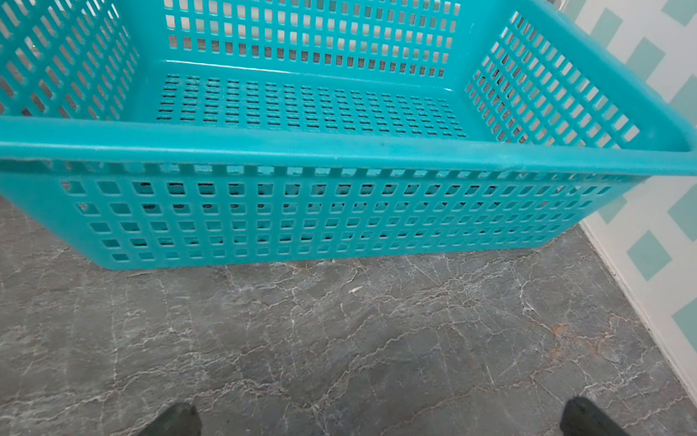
Can you tell how far the teal basket at (257, 141) is from the camera, in centimeters? ~12.1 centimeters
How far away from the viewer does point (173, 193) sit, in centimeters? ~14.8 centimeters
Point (103, 352) and point (659, 110): which is further from the camera? point (659, 110)
Seen from the camera, which is farther off, point (391, 75) or point (654, 113)? point (391, 75)
I'm wondering how far point (66, 8) is from the teal basket at (257, 141). (in centimeters) ~17.9 centimeters
How far into the scene is point (661, 432), counting from the camera, in centimeters? ~19.1 centimeters
For the log: distance between point (391, 75) and point (659, 110), in centimeters? ~22.8 centimeters
camera to point (66, 8) distance pls
(in centimeters) ~21.9 centimeters
